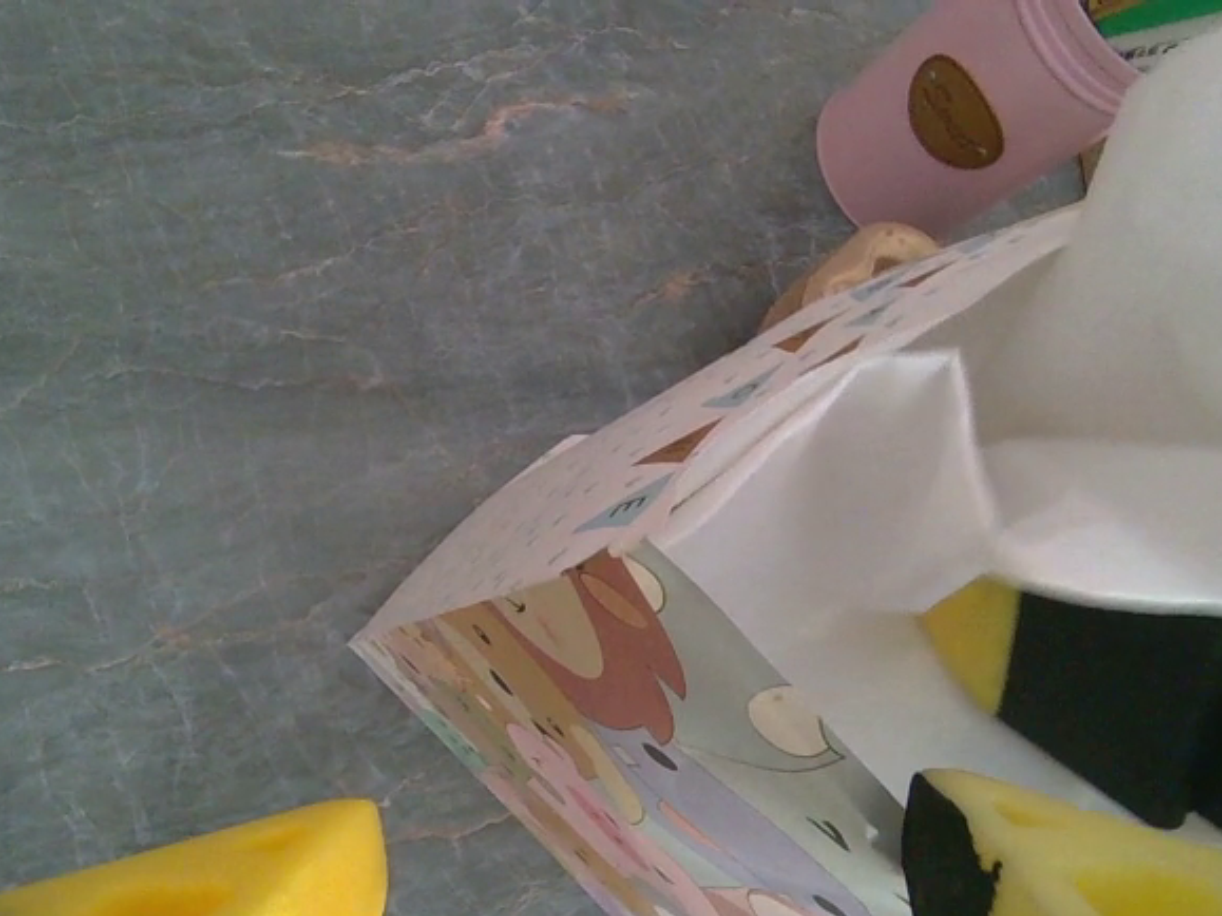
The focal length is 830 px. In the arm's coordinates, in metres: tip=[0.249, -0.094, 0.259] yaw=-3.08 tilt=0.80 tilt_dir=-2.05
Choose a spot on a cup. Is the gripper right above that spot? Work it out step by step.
Cup: at (993, 89)
Where the gripper would land: (340, 728)
Error right in the image ≈ 0.250 m
Error up in the image ≈ 0.276 m
Image right, in the arm's axes = (cos(yaw), sin(yaw)) = (cos(-3.08), sin(-3.08)) = (-0.998, -0.062)
Image up, in the arm's axes = (-sin(yaw), cos(yaw)) = (0.062, -0.998)
Move = error right × image right + error up × image up = 0.250 × (-0.998, -0.062) + 0.276 × (0.062, -0.998) = (-0.232, -0.291) m
Target = tip + move = (0.249, -0.094) + (-0.232, -0.291) = (0.017, -0.385) m
Distance to move = √((-0.232)² + (-0.291)²) = 0.372 m
Lined up (within 0.02 m)? 0.372 ≥ 0.02, so no
